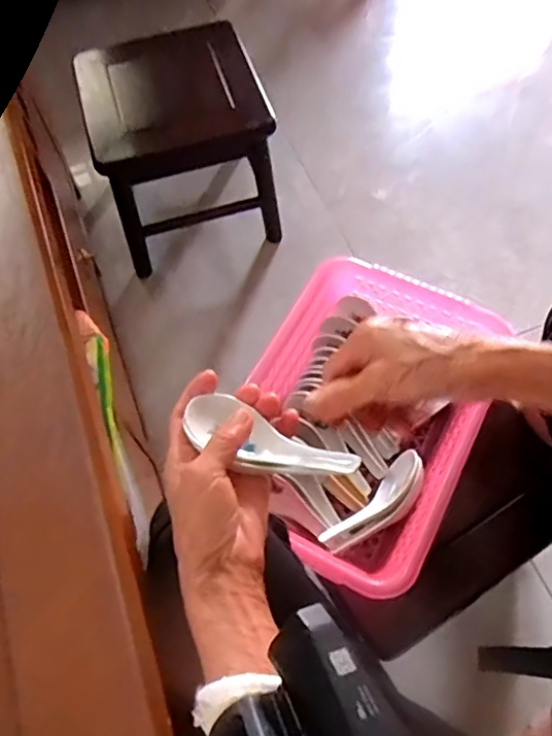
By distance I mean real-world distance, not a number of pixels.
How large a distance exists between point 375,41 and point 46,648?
161.1 cm

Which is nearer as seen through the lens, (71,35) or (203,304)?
(203,304)

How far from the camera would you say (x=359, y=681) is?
264 mm

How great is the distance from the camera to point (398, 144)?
118.1 centimetres

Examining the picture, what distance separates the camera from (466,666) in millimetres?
753

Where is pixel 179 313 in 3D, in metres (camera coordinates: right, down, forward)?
(-0.175, -0.098, 1.054)

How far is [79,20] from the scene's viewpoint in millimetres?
1481

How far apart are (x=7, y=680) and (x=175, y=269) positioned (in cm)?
82.7

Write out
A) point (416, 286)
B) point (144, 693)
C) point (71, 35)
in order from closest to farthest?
point (144, 693) < point (416, 286) < point (71, 35)

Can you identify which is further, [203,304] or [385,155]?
[385,155]

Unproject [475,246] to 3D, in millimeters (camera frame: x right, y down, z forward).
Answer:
(372, -226, 1084)

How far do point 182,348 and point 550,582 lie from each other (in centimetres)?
66.6

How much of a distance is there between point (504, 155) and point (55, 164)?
855mm

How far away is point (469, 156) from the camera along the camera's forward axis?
1.161m

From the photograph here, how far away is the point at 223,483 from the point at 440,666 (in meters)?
0.567

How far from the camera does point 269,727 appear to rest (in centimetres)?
27.4

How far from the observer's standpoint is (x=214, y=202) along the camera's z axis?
1.063m

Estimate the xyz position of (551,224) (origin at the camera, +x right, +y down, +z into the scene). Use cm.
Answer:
(51.9, -27.1, 109.5)

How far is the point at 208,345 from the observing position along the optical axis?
102.2 centimetres

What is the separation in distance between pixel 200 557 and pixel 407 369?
166mm

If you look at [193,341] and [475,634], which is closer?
[475,634]

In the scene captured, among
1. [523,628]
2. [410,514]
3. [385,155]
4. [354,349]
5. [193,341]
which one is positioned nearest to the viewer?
[354,349]

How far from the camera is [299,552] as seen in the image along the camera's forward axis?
494 mm
